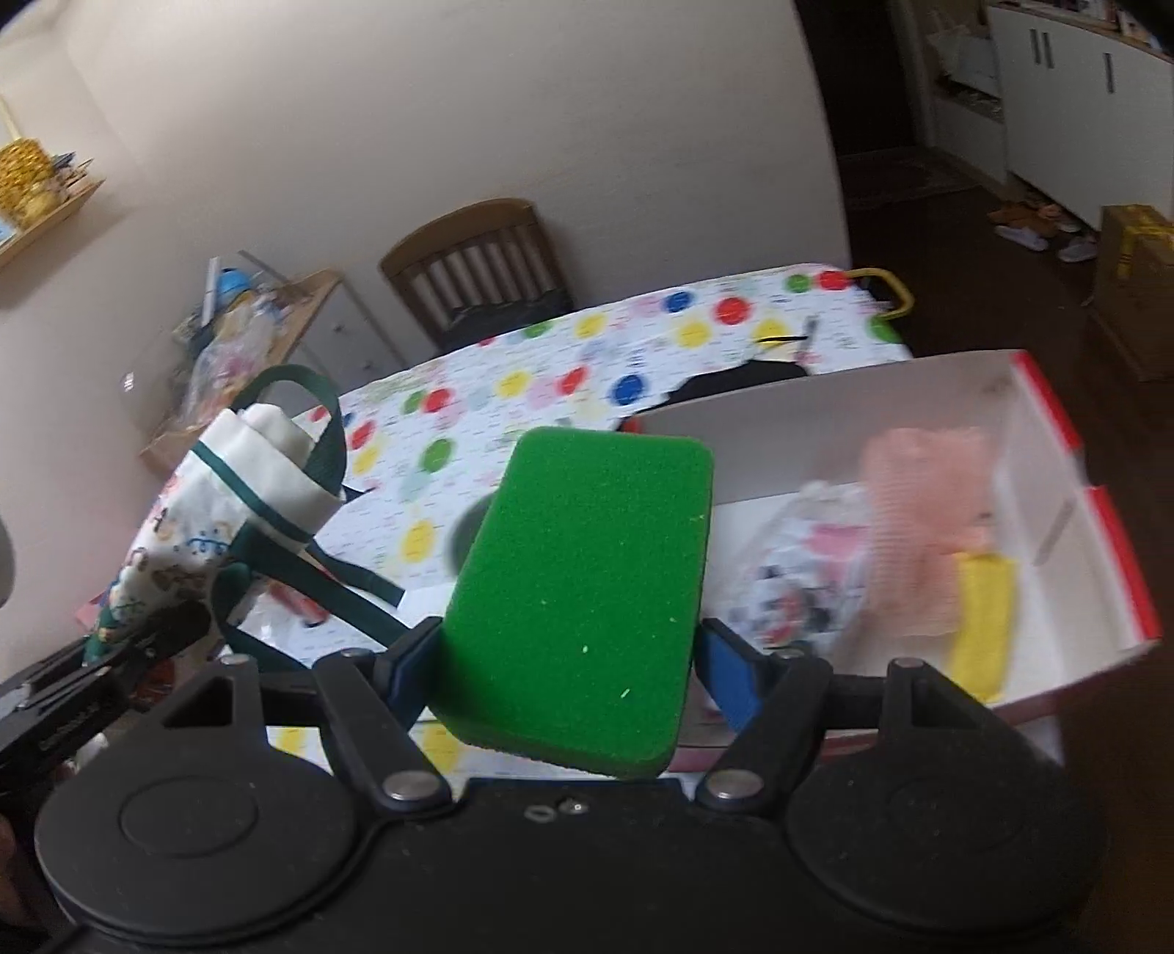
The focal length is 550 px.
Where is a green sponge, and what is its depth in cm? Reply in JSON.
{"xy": [572, 610], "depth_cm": 13.3}
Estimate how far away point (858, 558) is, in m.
0.270
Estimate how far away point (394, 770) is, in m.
0.063
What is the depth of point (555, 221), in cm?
116.7
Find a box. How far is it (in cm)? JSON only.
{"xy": [1041, 514], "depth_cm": 25.5}
